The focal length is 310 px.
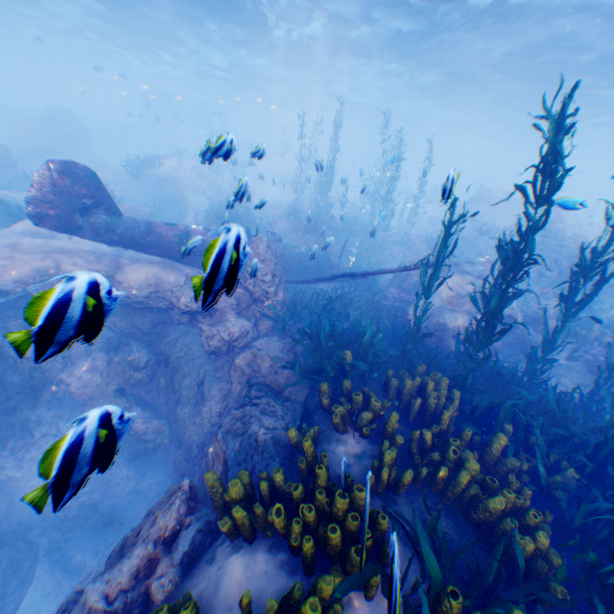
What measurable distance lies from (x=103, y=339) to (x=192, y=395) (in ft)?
14.7

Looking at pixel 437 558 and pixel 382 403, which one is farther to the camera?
pixel 382 403

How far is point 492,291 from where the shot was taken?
5.28 meters

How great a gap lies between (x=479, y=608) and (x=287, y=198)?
1506 inches

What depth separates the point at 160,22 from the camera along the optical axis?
77.7ft

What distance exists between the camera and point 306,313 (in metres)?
10.2

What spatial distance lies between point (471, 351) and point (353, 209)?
87.9 ft

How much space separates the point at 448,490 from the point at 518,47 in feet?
82.1

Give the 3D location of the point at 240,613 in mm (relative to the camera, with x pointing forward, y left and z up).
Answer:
(2848, 618, -2843)

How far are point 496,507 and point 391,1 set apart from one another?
21.8 metres

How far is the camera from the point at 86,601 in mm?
3428

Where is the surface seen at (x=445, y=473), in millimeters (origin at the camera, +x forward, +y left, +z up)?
(3959, -1788, -2147)

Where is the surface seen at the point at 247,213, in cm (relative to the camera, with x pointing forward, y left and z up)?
(2475, 476, 754)

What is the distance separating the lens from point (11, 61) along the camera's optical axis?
51.8 m

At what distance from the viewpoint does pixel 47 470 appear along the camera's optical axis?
182 cm

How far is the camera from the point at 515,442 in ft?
17.0

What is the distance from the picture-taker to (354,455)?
4.52 metres

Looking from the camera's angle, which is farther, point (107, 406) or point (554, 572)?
point (554, 572)

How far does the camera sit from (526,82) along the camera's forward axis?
904 inches

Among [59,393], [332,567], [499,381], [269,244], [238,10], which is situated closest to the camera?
[332,567]

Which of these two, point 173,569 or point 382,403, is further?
point 382,403

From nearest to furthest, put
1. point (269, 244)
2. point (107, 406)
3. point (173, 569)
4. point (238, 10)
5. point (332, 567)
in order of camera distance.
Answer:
1. point (107, 406)
2. point (332, 567)
3. point (173, 569)
4. point (269, 244)
5. point (238, 10)

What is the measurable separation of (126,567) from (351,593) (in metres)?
2.67
